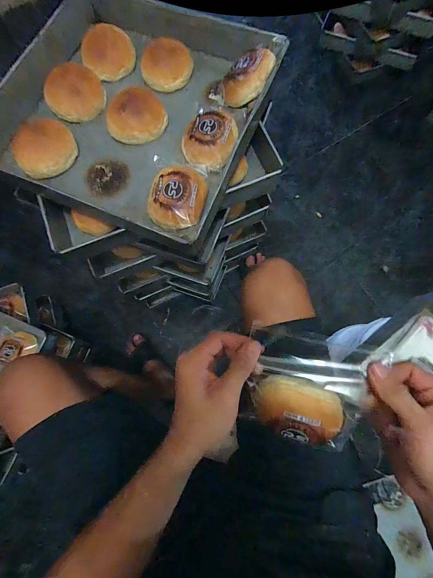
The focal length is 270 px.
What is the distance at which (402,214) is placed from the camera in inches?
40.19

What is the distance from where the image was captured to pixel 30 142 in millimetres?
422

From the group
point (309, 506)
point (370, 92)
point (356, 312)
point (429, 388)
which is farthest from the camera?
point (370, 92)

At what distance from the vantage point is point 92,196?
447mm

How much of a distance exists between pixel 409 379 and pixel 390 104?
4.484ft

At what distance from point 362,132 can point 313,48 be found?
43.2 centimetres

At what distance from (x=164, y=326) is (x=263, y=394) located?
70.9 centimetres

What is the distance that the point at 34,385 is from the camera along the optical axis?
42.0 cm

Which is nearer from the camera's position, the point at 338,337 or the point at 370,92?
the point at 338,337

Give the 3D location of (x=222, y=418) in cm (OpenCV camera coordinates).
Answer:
(0.6, 12.4, 25.8)

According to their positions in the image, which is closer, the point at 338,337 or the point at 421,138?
the point at 338,337

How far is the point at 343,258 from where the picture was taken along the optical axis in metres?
0.991

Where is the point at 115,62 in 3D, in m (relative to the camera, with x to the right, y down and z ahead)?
(-0.189, -0.422, 0.501)

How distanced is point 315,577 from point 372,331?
0.450 meters

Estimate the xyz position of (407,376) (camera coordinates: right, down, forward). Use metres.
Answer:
(0.184, 0.085, 0.259)

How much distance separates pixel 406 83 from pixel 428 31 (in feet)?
0.539

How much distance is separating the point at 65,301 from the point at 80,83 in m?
0.663

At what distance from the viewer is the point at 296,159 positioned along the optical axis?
1110 millimetres

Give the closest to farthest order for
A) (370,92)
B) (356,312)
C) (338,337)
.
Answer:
(338,337), (356,312), (370,92)

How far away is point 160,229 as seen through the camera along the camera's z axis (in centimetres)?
43.0

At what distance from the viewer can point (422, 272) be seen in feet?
3.285

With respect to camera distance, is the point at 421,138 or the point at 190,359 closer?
the point at 190,359

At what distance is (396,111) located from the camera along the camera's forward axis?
1.168m
